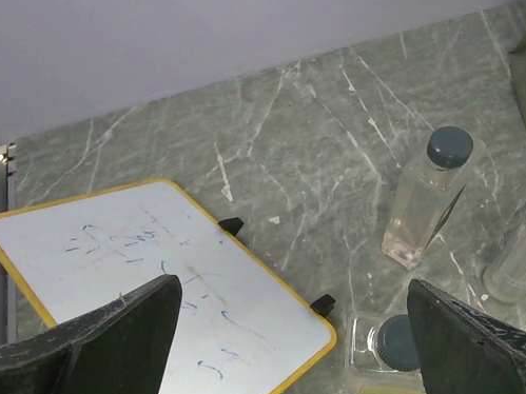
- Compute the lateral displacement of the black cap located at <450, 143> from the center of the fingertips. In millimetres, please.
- right 123mm
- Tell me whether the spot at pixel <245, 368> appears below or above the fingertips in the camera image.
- below
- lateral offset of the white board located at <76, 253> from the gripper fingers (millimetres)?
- left 209mm
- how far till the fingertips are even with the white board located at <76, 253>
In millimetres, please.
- 150mm
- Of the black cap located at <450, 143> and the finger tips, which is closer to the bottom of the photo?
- the finger tips
